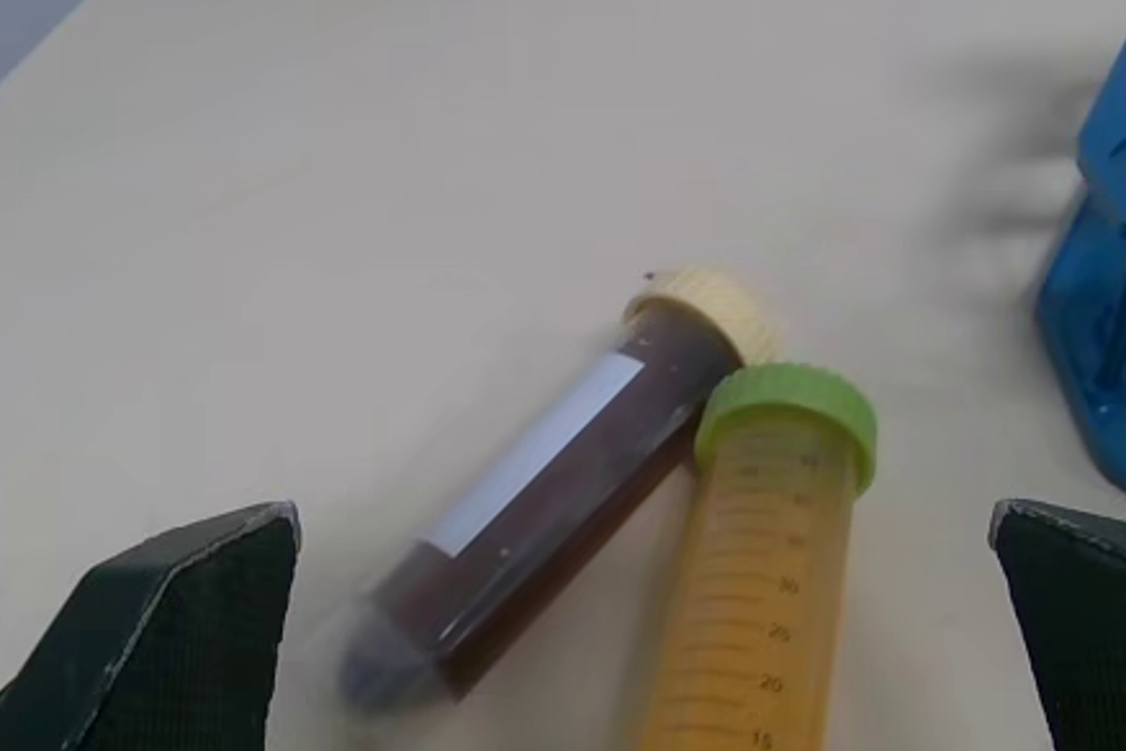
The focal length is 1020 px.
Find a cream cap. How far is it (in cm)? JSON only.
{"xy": [708, 304], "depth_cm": 20.8}
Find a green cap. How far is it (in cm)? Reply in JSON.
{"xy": [795, 402], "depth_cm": 18.4}
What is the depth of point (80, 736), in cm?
6.0
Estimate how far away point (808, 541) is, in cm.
17.2
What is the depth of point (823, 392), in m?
0.185
